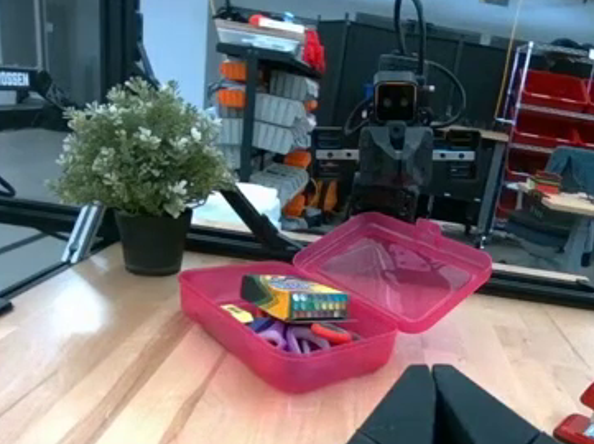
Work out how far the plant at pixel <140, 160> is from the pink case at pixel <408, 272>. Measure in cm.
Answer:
31.1
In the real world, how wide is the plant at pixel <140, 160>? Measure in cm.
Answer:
16.3
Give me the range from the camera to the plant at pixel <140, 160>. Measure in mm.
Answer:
551
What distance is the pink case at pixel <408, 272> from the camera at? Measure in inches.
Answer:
24.1
